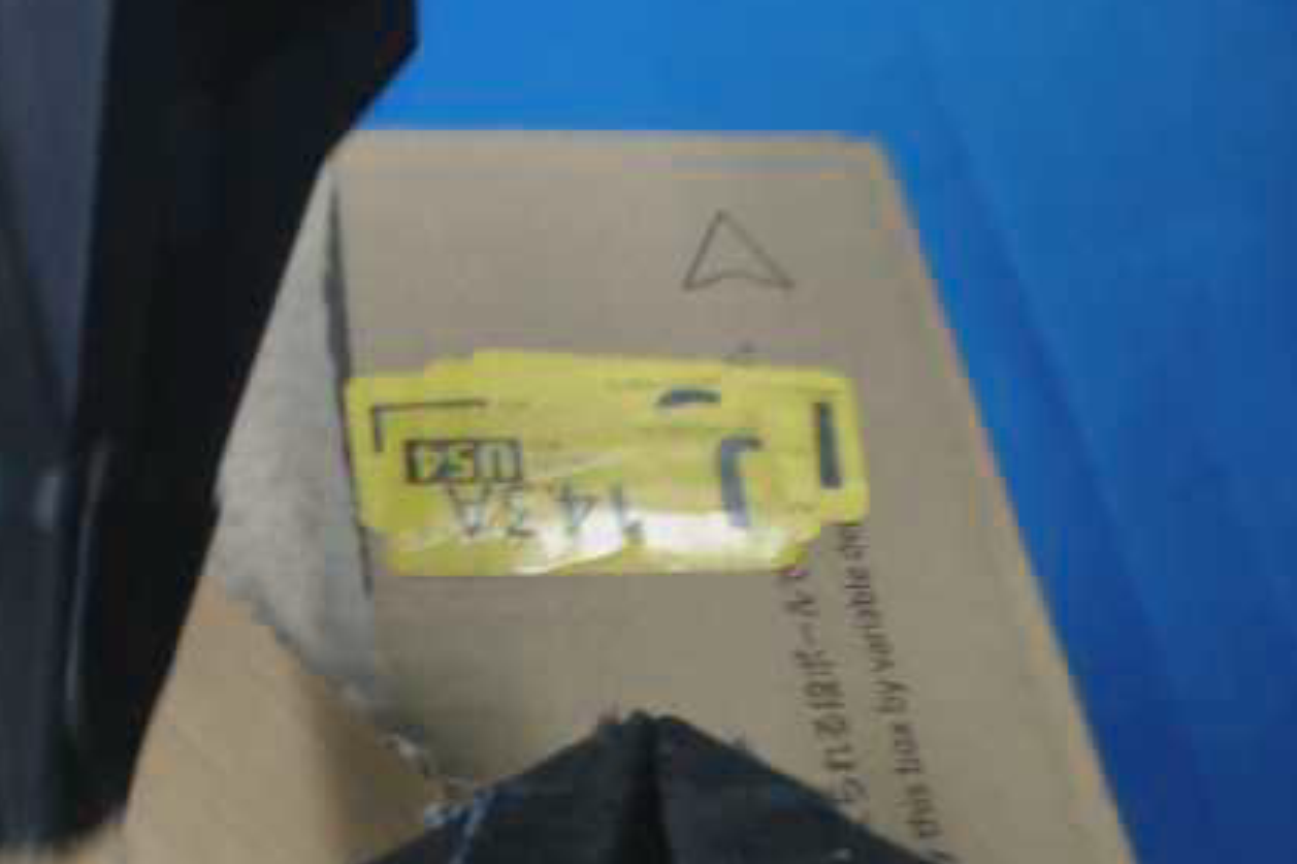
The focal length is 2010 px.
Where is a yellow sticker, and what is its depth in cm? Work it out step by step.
Location: (605, 466)
Endpoints: (354, 462), (865, 462)
Apparent size = 865 - 354 = 511 px
Real size: about 6.1 cm
Depth = focal length * real size / apparent size = 2010 * 6.1 / 511 = 24.0 cm
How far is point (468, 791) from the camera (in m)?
0.209
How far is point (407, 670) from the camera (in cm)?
21.9
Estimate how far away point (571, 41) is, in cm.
45.7
